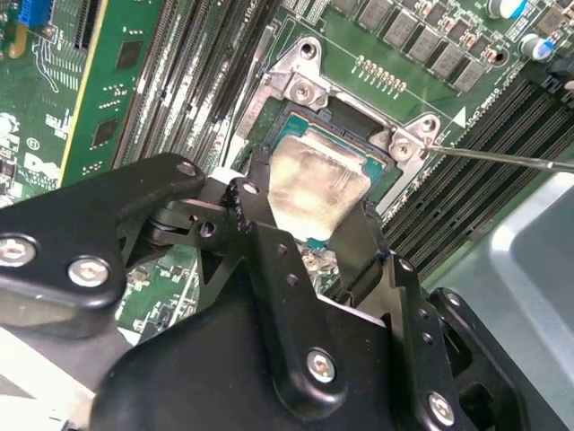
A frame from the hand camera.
### Can you estimate how far the spot at pixel <208, 50> is from the spot at pixel <137, 259>?
a) 12cm
b) 5cm
c) 3cm
d) 8cm
d

### Between the spot at pixel <429, 271> and the spot at pixel <146, 245>, what's the distance?
a) 7cm
b) 4cm
c) 28cm
d) 14cm
d

### From this vantage point, how far off is the spot at pixel <146, 245>?
a) 10cm
b) 16cm
a

